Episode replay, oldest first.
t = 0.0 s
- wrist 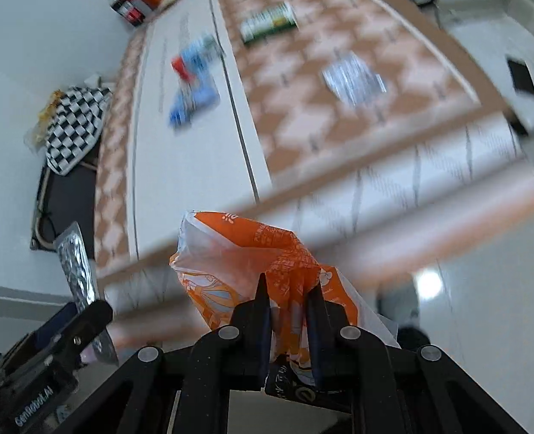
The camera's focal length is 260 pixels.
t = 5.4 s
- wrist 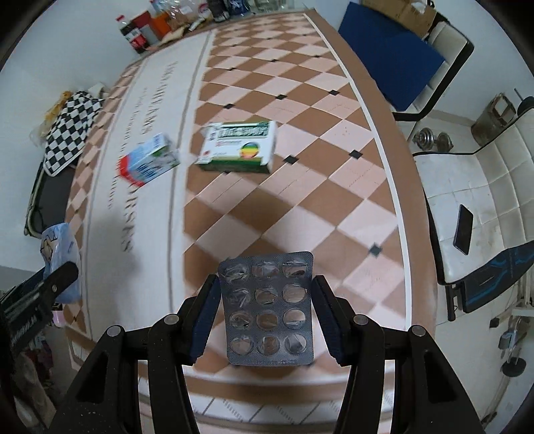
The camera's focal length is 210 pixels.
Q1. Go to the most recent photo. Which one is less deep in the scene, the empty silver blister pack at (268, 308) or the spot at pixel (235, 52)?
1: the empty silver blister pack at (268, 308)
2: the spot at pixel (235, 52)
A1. 1: the empty silver blister pack at (268, 308)

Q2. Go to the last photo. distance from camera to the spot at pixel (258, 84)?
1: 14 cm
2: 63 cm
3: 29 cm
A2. 3: 29 cm

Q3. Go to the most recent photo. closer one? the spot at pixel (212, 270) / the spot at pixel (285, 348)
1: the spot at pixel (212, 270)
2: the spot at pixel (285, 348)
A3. 2: the spot at pixel (285, 348)

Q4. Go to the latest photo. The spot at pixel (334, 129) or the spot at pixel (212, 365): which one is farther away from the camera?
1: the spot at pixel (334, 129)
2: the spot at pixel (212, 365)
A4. 1: the spot at pixel (334, 129)

